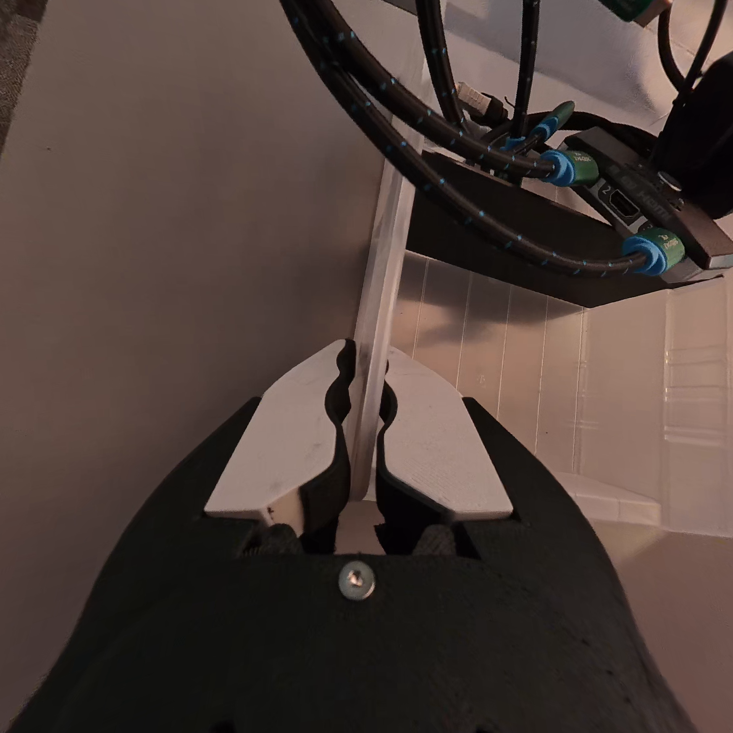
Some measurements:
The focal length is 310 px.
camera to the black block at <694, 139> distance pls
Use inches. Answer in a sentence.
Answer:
Along the camera's viewing axis, the black block at <694, 139> is 5.9 in out.
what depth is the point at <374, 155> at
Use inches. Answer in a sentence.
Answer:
From where the picture was taken, the point at <374, 155> is about 8.3 in away.
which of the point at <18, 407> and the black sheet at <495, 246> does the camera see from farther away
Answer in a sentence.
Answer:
For the point at <18, 407> versus the black sheet at <495, 246>, the deeper object is the point at <18, 407>.
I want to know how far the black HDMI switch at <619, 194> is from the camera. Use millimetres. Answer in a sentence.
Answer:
The black HDMI switch at <619, 194> is at a depth of 145 mm.
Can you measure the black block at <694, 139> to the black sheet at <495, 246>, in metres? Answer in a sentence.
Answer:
Taking depth into account, the black block at <694, 139> and the black sheet at <495, 246> are 0.148 m apart.
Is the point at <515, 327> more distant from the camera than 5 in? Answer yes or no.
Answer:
Yes
